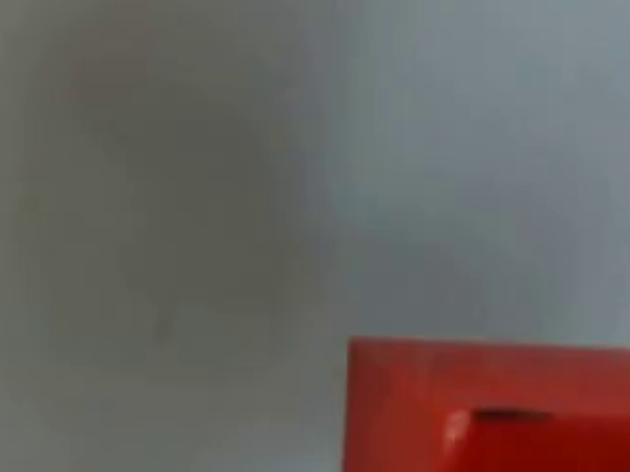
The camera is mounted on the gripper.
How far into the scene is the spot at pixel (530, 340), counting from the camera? 22.5 cm.
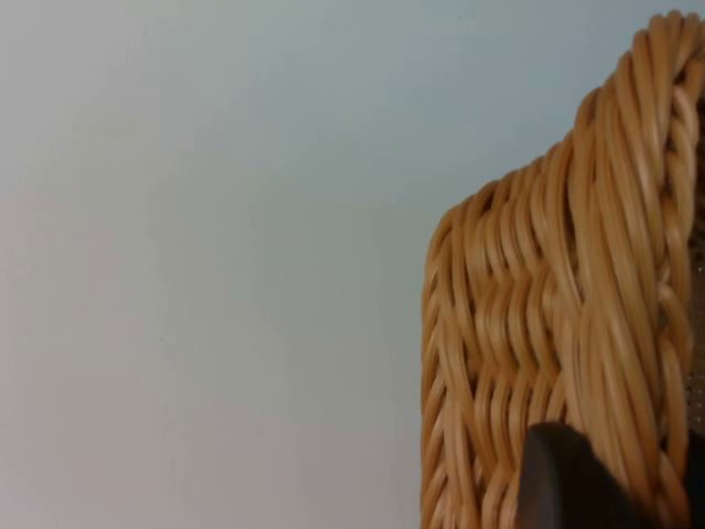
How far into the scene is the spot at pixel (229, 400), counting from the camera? 29.4 cm.
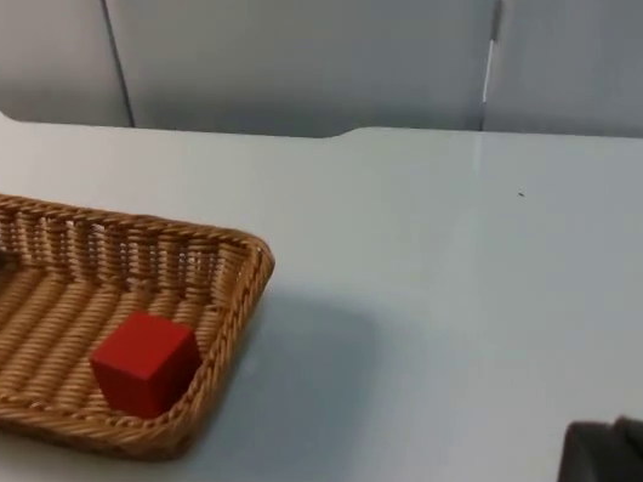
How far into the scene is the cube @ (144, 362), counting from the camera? 47.1 cm.
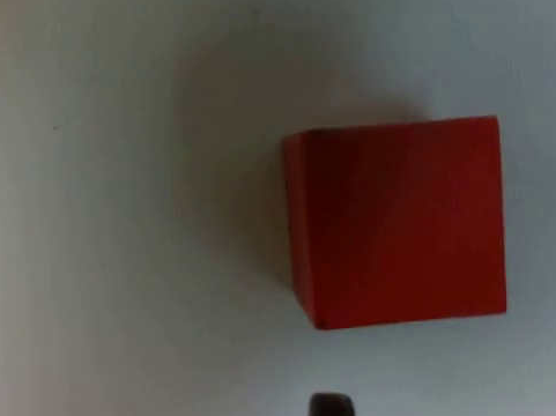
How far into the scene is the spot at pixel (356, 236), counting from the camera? 17.6 cm.
